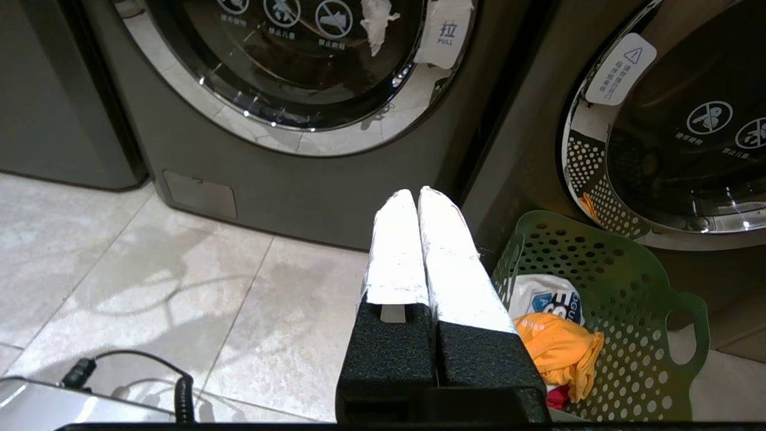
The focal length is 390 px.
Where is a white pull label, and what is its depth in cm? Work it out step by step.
Position in the image: (631, 55)
Endpoints: (603, 60), (634, 83)
Apparent span = √((634 - 603)² + (83 - 60)²) = 39 px
True span ≈ 5.5 cm
Depth = focal length · true span / apparent span = 390 · 5.5 / 39 = 55.0 cm
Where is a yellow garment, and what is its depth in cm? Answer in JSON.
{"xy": [562, 346], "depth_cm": 73.8}
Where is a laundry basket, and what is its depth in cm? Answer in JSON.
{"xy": [559, 247], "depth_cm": 79.3}
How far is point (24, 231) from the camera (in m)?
0.862
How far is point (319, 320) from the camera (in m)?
0.851
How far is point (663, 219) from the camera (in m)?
0.707
